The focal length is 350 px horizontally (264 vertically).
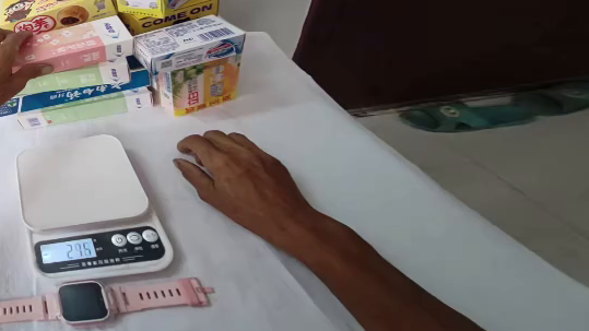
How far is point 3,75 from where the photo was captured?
272 millimetres

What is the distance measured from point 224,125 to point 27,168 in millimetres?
253

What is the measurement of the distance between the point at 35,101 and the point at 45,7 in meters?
0.166

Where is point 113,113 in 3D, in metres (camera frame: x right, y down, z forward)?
(-0.181, -0.072, 0.480)

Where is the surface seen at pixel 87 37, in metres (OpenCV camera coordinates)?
(-0.167, -0.174, 0.358)

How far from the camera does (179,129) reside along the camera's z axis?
1.613ft

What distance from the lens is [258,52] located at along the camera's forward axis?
57.3 centimetres

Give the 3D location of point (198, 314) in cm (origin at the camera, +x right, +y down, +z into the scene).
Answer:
(-6.7, 16.7, 37.1)

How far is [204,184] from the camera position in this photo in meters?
0.423

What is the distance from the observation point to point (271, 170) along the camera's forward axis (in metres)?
0.416

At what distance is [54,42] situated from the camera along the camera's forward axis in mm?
344

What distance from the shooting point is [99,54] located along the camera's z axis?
14.61 inches

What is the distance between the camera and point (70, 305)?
0.324 metres

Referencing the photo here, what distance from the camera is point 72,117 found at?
1.492ft

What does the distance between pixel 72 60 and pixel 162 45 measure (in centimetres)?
9.9
